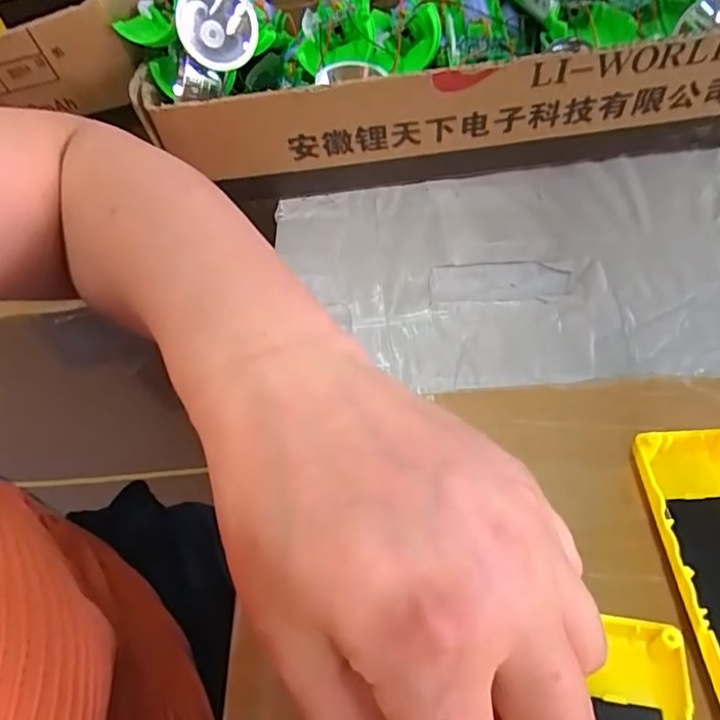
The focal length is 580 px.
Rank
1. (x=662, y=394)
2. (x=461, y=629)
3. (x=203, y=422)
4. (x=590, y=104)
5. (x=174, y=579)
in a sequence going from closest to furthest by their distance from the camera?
(x=461, y=629) → (x=203, y=422) → (x=662, y=394) → (x=590, y=104) → (x=174, y=579)

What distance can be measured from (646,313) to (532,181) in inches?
4.89

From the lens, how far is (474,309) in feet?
1.063

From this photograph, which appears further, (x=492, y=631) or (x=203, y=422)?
(x=203, y=422)

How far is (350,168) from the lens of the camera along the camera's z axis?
1.234ft

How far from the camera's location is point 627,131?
36.7 centimetres

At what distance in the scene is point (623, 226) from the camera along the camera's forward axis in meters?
0.352

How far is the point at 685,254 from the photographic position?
1.089ft

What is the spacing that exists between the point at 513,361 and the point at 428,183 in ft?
0.496

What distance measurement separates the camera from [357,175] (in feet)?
1.253

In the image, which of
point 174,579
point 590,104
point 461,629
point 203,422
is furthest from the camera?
point 174,579

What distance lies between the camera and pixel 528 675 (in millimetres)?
134

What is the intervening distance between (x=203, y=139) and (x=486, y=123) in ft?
0.560

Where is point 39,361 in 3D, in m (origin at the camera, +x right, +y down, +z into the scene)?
(-0.292, 0.001, 0.538)

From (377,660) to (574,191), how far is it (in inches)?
13.06

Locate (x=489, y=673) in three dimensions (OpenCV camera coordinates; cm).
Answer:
(2.9, 6.9, 12.9)

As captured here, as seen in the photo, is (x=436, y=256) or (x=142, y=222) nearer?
(x=142, y=222)

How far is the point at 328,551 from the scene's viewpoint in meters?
0.131

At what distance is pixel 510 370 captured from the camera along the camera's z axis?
298mm

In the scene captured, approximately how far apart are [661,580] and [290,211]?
0.296 meters

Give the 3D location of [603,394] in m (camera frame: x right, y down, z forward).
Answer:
(0.117, 0.017, 0.277)

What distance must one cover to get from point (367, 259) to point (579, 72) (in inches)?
6.27

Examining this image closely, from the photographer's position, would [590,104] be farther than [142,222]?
Yes
